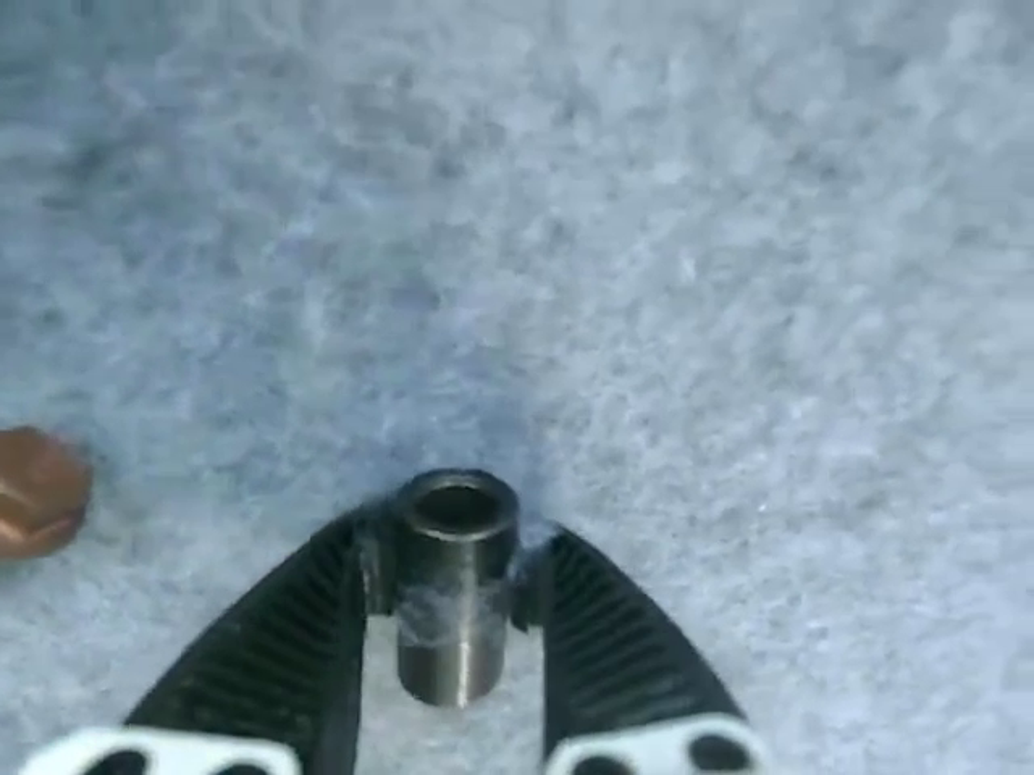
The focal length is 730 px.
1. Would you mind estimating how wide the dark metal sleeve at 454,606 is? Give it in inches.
0.7 inches
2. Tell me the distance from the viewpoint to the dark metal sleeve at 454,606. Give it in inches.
4.3 inches
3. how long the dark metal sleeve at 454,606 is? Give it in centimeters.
3.7 centimeters
